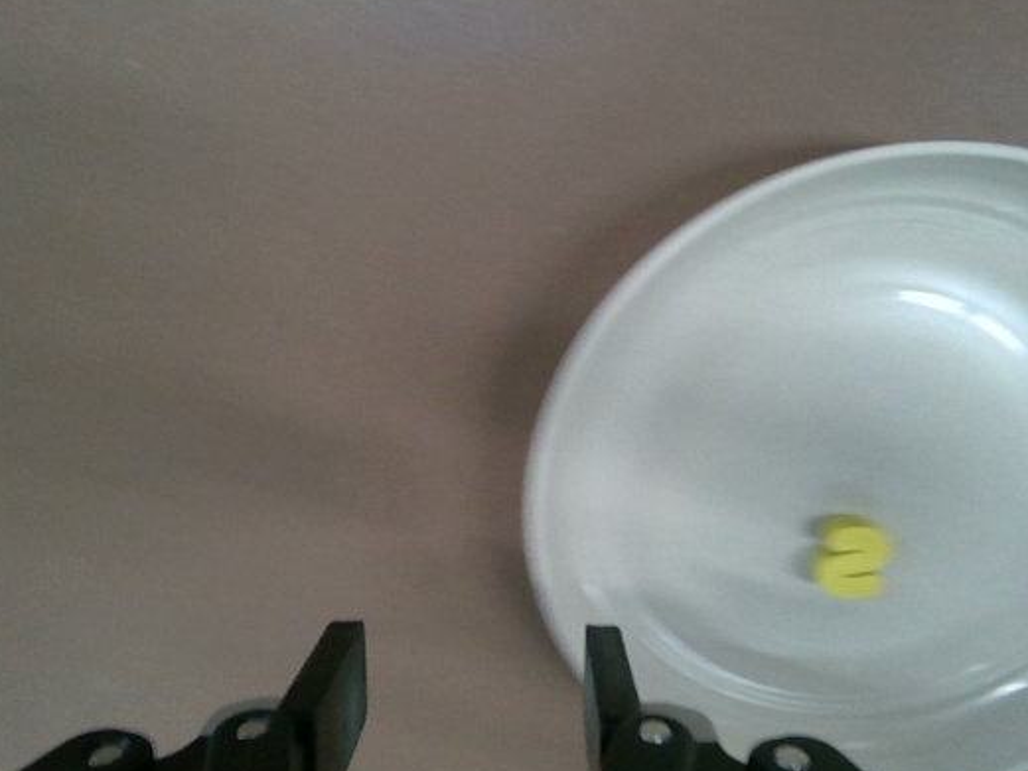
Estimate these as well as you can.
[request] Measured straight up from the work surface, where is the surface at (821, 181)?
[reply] around 2.1 centimeters
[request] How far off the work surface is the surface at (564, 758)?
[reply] around 0.0 centimeters
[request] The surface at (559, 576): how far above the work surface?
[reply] around 1.8 centimeters
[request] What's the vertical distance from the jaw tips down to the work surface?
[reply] around 8.4 centimeters
